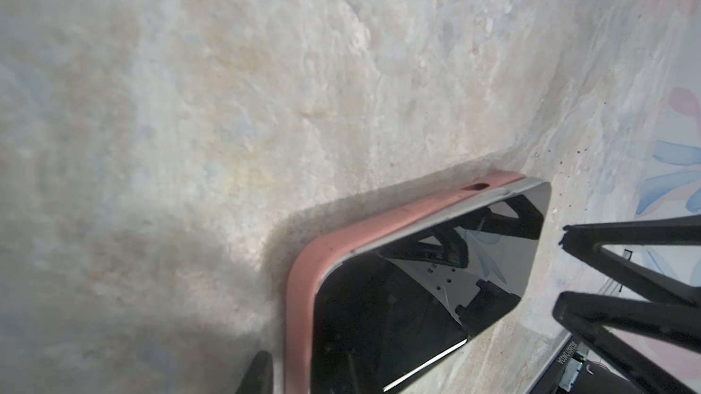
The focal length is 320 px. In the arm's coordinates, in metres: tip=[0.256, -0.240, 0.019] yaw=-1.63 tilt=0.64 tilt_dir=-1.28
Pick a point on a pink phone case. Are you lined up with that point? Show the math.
Pink phone case: at (299, 312)
Spot straight below the gripper: (307, 369)
Error right in the picture ≈ -0.002 m
Error up in the picture ≈ 0.019 m
Picture right, in the arm's axes = (cos(yaw), sin(yaw)) = (cos(-1.63), sin(-1.63)) = (-0.059, -0.998)
Picture up, in the arm's axes = (-sin(yaw), cos(yaw)) = (0.998, -0.059)
Move = error right × picture right + error up × picture up = -0.002 × (-0.059, -0.998) + 0.019 × (0.998, -0.059) = (0.019, 0.001) m
Goal = tip + move = (0.256, -0.240) + (0.019, 0.001) = (0.275, -0.239) m
Length of the move = √(0.019² + 0.001²) = 0.019 m
Lined up (within 0.02 m)? 0.019 < 0.02, so yes
